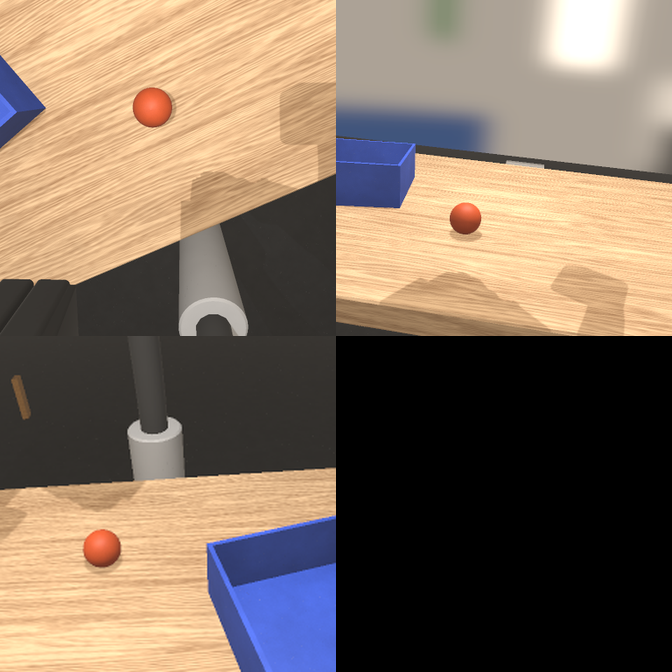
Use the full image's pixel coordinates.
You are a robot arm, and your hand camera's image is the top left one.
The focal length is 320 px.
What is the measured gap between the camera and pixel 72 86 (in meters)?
0.37

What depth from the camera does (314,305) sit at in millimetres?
1440

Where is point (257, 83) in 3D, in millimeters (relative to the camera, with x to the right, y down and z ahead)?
(100, -94, 358)

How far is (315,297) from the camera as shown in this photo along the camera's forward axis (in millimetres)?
1430

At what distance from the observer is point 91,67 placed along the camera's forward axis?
36.1cm

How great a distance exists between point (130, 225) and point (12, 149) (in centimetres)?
17.0

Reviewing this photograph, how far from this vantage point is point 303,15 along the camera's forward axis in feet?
1.11

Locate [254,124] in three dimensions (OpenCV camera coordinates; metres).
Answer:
(0.100, -0.050, 0.369)

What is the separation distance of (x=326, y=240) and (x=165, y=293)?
740mm

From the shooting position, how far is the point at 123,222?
0.40 m

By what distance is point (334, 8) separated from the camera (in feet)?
1.10

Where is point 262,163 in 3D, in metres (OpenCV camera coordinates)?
(0.112, -0.005, 0.379)

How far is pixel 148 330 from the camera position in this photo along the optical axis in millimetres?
1505

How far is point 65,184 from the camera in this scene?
1.297ft

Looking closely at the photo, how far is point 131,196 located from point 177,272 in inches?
44.16

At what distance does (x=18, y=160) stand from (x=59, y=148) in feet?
0.18
